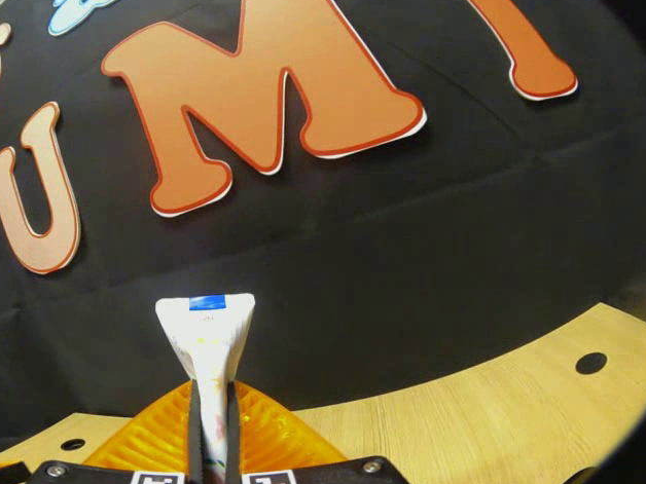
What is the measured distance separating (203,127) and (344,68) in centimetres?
18.6

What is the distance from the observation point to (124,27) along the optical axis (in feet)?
1.08

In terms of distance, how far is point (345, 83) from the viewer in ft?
1.09

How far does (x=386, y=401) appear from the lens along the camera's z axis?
40.4cm

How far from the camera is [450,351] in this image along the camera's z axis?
0.39 meters

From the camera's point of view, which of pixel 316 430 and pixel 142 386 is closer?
pixel 316 430

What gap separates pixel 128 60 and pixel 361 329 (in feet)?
1.68

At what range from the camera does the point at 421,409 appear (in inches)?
14.22

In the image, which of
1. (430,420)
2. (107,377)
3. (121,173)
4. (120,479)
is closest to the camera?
(120,479)

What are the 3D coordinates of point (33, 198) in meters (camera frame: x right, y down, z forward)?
(-0.473, -0.087, 0.389)

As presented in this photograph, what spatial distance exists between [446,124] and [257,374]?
421 mm

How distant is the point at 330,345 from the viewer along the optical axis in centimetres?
39.4

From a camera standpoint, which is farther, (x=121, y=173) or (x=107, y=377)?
(x=107, y=377)

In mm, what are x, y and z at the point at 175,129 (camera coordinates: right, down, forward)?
(-170, -158, 351)

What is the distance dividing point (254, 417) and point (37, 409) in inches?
30.43

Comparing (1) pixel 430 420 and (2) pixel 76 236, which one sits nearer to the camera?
(1) pixel 430 420

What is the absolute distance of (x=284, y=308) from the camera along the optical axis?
0.39 meters

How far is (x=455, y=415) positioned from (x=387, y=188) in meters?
0.31

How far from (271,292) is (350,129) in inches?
9.05

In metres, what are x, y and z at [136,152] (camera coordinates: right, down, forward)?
(-0.233, -0.136, 0.361)

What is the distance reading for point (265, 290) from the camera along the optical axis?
1.265 feet

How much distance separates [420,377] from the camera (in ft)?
1.30

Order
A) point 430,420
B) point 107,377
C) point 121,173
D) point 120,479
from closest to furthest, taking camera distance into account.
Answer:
1. point 120,479
2. point 430,420
3. point 121,173
4. point 107,377
